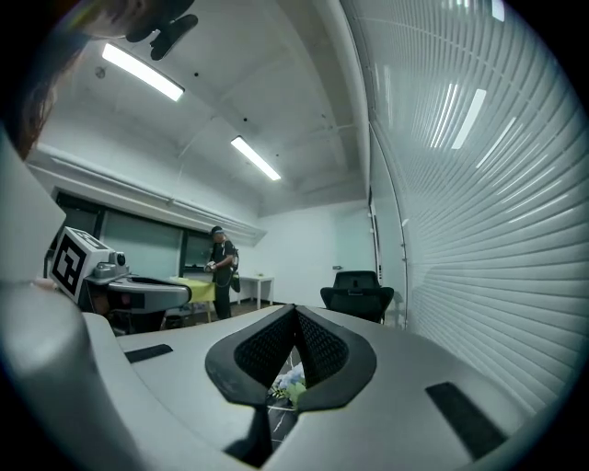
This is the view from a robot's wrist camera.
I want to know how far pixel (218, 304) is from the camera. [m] Looks like 2.010 m.
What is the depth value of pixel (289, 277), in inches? Roughly 131.8 in.
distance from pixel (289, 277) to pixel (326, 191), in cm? Around 232.9 cm.
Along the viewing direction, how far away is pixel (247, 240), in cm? Pixel (247, 240) sits about 376.2 cm away.
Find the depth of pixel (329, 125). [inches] Depth: 78.6 in.
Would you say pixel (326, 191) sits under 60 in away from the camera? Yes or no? No
